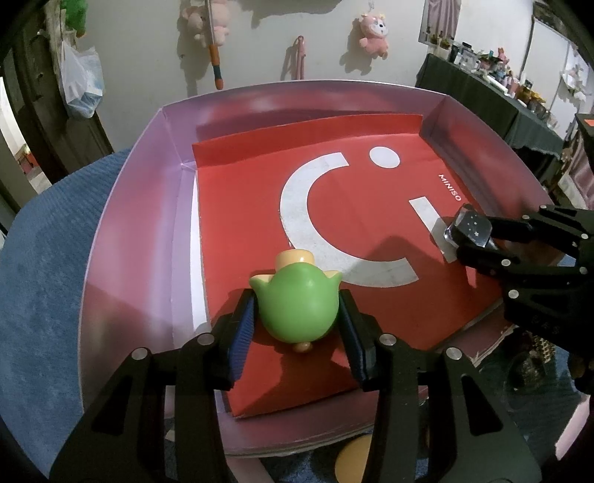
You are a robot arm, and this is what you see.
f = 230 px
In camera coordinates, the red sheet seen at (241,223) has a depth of 6 inches.
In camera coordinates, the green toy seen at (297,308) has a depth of 4 inches.
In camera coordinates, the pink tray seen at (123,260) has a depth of 4 inches.
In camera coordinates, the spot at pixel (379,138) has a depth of 9 inches.
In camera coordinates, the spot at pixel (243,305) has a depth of 4 inches.
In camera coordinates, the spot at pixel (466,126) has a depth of 7 inches.
